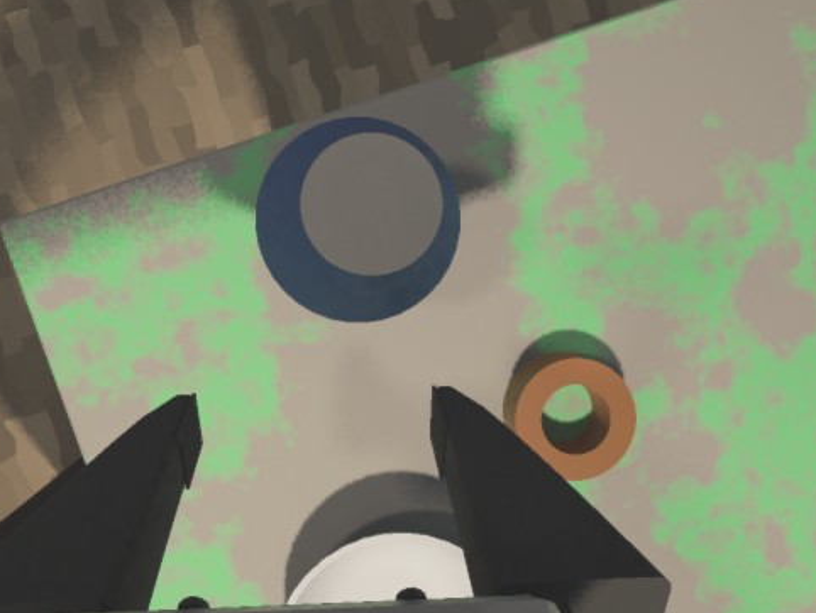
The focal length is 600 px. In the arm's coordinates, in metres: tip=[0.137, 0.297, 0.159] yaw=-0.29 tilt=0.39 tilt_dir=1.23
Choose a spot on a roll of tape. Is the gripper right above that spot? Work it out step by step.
Roll of tape: at (601, 425)
Spot straight below the gripper: (319, 349)
Gap right in the image ≈ 0.129 m
Gap up in the image ≈ -0.038 m
Image right, in the arm's axes = (cos(yaw), sin(yaw)) = (cos(-0.29), sin(-0.29)) = (0.958, -0.286)
Image up, in the arm's axes = (-sin(yaw), cos(yaw)) = (0.286, 0.958)
Move = gap right × image right + gap up × image up = 0.129 × (0.958, -0.286) + (-0.038) × (0.286, 0.958) = (0.113, -0.073) m
New position = tip + move = (0.137, 0.297) + (0.113, -0.073) = (0.250, 0.224) m
Length of the move = √(0.113² + (-0.073)²) = 0.135 m
Lined up (within 0.02 m)? 0.135 ≥ 0.02, so no
